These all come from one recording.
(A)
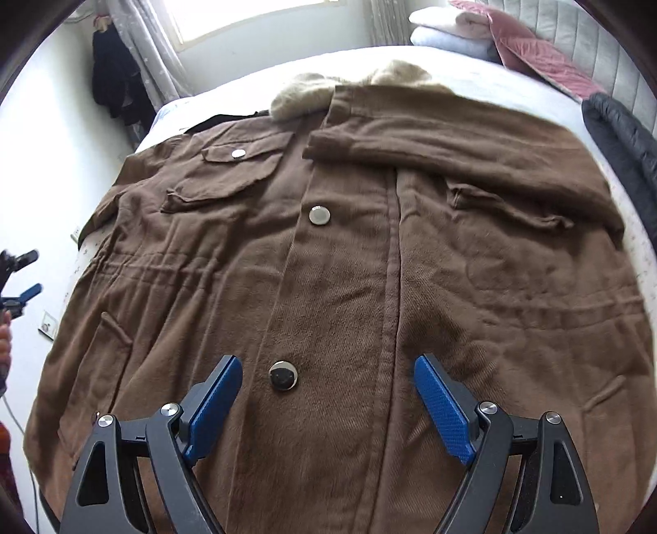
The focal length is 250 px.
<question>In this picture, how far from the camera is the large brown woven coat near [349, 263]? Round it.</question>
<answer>15 centimetres</answer>
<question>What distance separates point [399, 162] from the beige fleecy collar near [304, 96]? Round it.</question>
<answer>20 centimetres</answer>
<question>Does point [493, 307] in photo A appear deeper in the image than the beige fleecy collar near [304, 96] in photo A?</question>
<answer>no</answer>
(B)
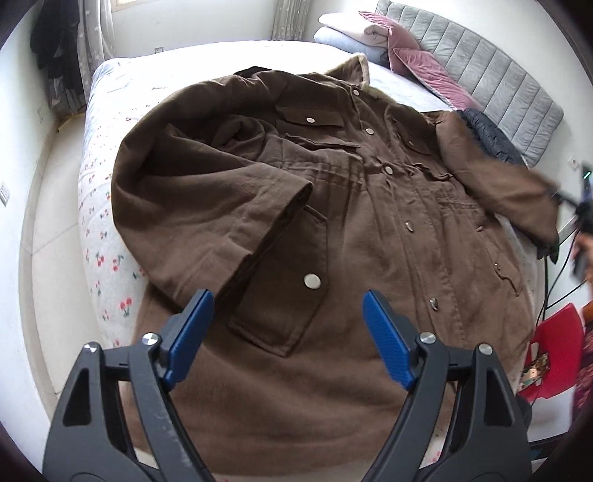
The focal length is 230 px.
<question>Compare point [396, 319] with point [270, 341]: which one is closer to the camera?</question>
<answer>point [396, 319]</answer>
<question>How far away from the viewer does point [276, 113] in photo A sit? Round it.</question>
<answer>29 centimetres</answer>
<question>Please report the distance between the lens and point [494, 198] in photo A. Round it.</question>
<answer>15 centimetres</answer>
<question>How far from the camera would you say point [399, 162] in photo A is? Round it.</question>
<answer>19 centimetres</answer>
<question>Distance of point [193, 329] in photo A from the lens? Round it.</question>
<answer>14 centimetres</answer>
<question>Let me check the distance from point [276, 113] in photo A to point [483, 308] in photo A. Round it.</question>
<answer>34 centimetres</answer>
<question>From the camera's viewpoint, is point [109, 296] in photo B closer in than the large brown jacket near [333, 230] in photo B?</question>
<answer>yes</answer>
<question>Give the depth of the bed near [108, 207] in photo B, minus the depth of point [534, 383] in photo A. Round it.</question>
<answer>11 centimetres</answer>
